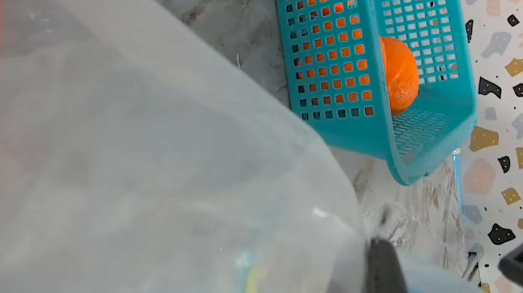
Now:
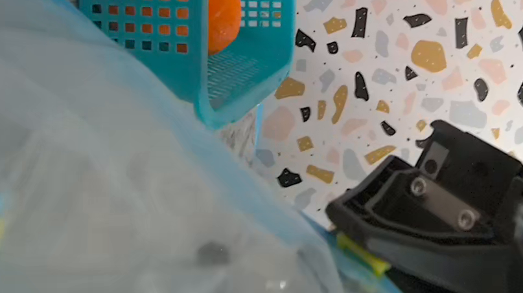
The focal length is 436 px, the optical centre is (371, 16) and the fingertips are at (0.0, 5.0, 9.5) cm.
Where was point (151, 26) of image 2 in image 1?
[343, 96]
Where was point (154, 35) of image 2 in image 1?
[346, 104]
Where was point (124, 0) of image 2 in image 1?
[319, 78]
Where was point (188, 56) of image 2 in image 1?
[376, 118]
